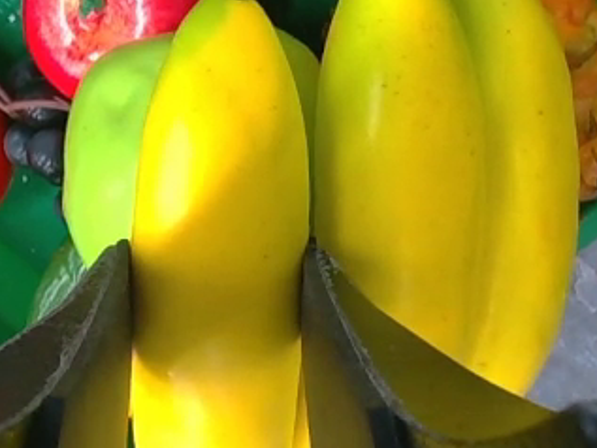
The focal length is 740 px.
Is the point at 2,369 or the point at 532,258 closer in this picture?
the point at 2,369

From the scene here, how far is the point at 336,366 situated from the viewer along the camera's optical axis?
9.7cm

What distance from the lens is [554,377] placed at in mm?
367

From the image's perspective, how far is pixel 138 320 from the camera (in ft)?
0.451

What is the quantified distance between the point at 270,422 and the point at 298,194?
0.046 meters

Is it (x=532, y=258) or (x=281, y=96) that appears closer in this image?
(x=281, y=96)

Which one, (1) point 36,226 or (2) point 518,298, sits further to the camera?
(1) point 36,226

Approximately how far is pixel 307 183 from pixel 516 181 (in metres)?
0.046

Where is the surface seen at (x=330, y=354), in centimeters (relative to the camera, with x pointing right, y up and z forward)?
(0.4, -1.7, 10.2)

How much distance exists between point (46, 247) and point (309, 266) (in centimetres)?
23.7

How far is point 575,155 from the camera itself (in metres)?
0.165

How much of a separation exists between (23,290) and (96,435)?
25.4 centimetres

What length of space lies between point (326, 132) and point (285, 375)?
4.8 cm

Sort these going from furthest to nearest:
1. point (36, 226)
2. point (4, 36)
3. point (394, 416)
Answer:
point (36, 226) > point (4, 36) > point (394, 416)

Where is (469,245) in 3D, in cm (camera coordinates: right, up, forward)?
(3.3, -0.4, 15.0)

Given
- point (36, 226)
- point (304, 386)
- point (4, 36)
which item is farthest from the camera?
point (36, 226)

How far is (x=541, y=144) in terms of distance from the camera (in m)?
0.155

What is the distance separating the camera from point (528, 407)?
74 millimetres

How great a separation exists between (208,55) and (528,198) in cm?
7.5

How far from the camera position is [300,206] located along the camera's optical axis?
5.36 inches

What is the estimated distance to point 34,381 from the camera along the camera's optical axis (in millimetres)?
82

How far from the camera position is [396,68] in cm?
13.4

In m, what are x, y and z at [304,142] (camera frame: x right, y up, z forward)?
(0.001, 0.015, 0.136)
